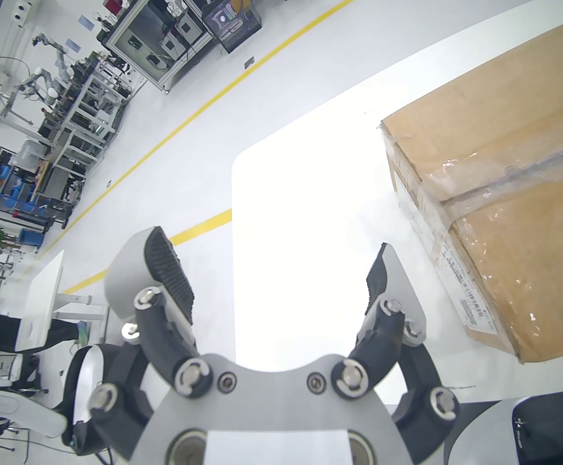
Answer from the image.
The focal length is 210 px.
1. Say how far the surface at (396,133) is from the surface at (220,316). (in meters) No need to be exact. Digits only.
1.3
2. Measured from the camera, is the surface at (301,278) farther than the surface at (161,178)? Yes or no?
No.
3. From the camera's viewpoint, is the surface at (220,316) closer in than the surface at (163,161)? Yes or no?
Yes.
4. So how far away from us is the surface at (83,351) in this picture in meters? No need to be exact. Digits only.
1.4
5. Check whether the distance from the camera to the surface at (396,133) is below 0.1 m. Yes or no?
No.
